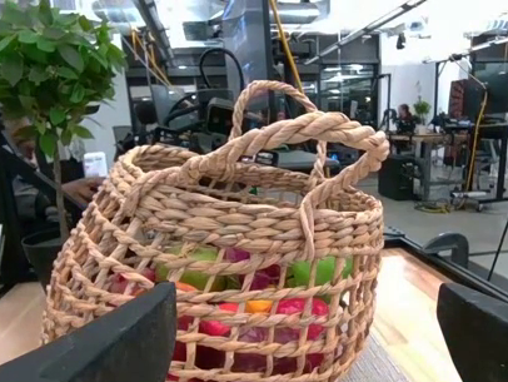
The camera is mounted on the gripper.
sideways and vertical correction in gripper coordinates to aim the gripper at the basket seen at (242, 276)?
left by 3.5 centimetres, then down by 7.2 centimetres

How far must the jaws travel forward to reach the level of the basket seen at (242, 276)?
approx. 15.1 centimetres

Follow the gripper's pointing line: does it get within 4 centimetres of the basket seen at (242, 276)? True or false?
false

